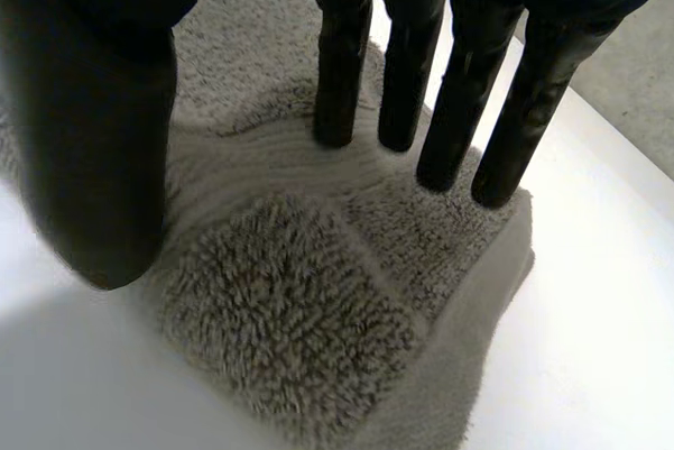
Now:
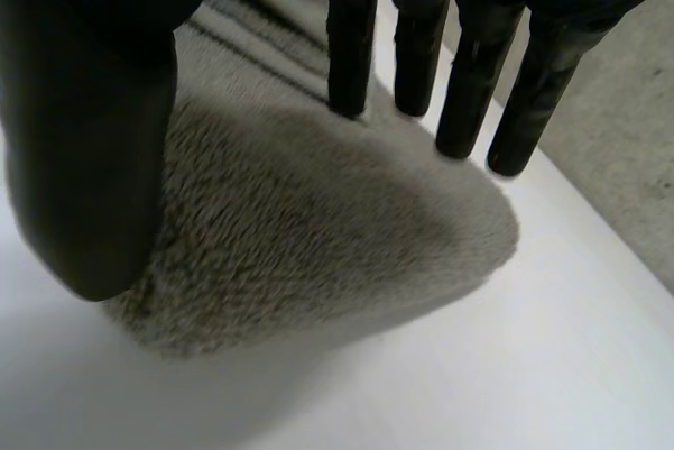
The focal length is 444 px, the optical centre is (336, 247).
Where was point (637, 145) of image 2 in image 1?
out of view
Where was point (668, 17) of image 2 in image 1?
out of view
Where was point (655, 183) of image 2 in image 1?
out of view
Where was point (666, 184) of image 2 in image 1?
out of view
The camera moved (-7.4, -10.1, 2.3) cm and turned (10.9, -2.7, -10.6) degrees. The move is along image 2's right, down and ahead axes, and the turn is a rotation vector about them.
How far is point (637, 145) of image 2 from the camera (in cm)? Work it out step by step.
In image 1: out of view, so can't triangulate
Depth: about 54.3 cm
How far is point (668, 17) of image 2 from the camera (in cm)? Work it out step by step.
In image 1: out of view, so can't triangulate
Depth: about 50.6 cm
